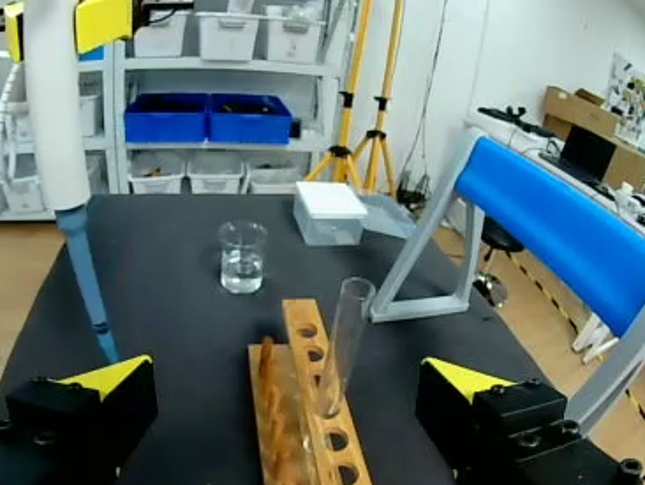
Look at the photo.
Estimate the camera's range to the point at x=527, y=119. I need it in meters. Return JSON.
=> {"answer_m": 2.861}
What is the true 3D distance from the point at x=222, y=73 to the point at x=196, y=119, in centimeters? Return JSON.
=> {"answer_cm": 66.4}
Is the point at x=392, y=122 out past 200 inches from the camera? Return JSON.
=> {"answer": false}
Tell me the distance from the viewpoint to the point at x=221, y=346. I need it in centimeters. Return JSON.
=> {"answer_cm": 42.1}
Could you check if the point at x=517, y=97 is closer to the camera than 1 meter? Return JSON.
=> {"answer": false}
